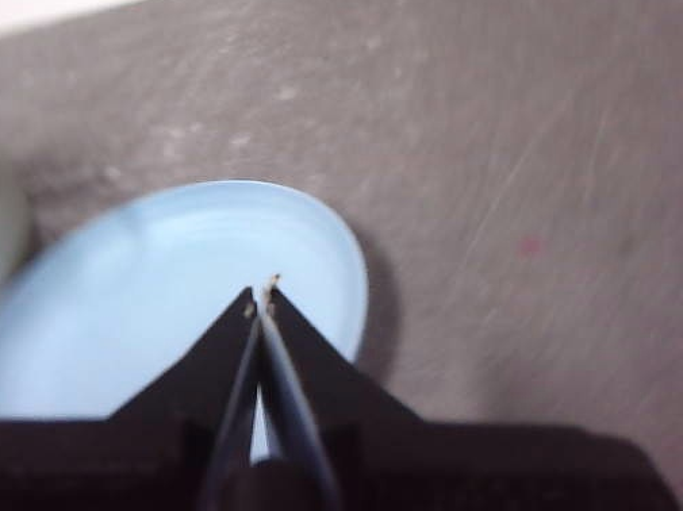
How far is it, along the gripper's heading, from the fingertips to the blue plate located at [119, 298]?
about 0.175 meters
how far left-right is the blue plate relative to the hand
left 0.077 meters
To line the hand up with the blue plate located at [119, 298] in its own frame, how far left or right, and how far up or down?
left 0.077 meters and down 0.107 meters
